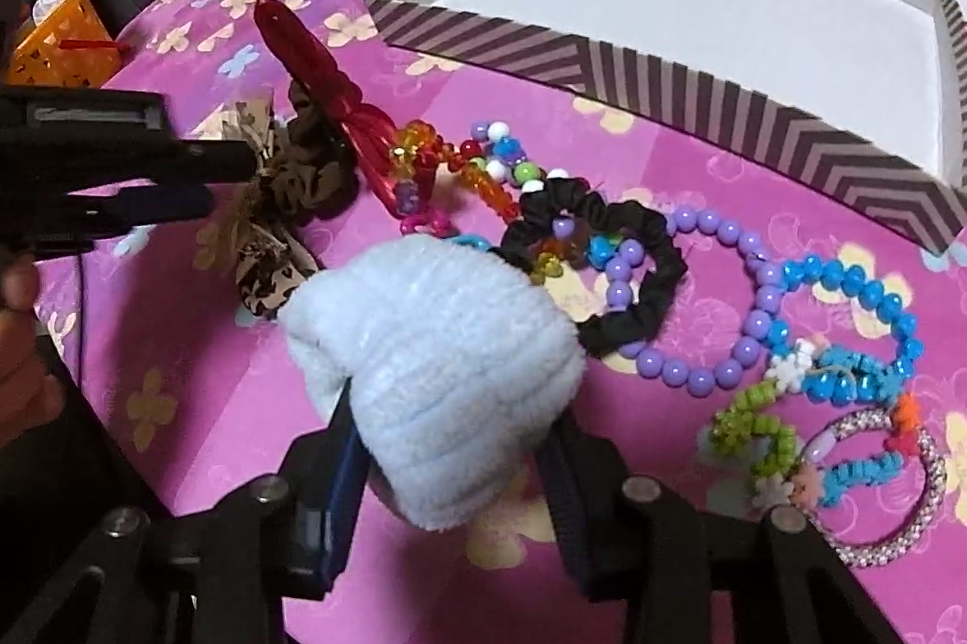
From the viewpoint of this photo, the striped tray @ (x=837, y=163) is 144 millimetres away.
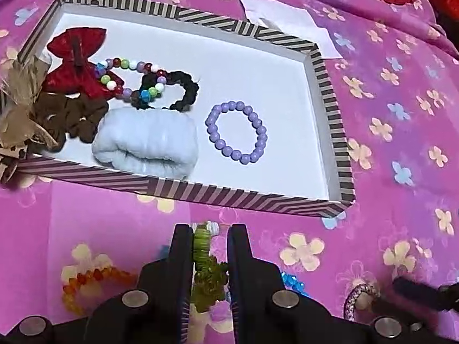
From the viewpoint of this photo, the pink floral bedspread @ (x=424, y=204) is 356 millimetres away.
